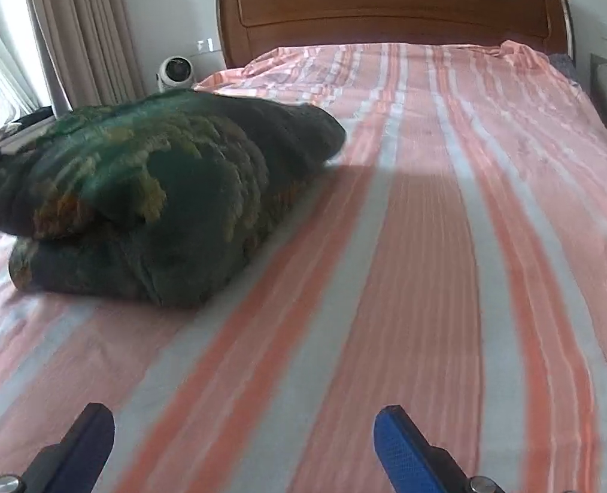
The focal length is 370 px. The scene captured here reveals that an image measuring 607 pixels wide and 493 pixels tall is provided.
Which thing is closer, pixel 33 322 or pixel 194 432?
pixel 194 432

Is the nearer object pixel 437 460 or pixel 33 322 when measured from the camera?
pixel 437 460

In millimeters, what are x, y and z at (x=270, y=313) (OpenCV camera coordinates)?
(-21, 43, 236)

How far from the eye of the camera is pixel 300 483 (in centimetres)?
13.6

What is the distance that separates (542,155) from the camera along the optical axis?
0.580m

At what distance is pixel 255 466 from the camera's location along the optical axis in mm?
145

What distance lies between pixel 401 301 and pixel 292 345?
0.079 m

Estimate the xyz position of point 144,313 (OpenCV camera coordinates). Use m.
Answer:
(-0.112, 0.046, 0.241)

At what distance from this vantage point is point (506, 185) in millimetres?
423

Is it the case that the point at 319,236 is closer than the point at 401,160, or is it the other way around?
the point at 319,236

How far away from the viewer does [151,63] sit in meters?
2.111

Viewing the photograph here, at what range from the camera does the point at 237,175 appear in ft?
0.845

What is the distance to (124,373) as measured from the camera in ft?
0.645

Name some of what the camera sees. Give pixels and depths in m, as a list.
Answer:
- headboard (387, 10): 1.464 m
- garment (172, 195): 0.219 m
- striped bed (506, 255): 0.282 m

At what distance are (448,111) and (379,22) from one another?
98.3cm

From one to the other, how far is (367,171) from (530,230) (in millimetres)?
207

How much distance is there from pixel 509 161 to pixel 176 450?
595 millimetres

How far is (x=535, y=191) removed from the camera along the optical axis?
1.354 ft
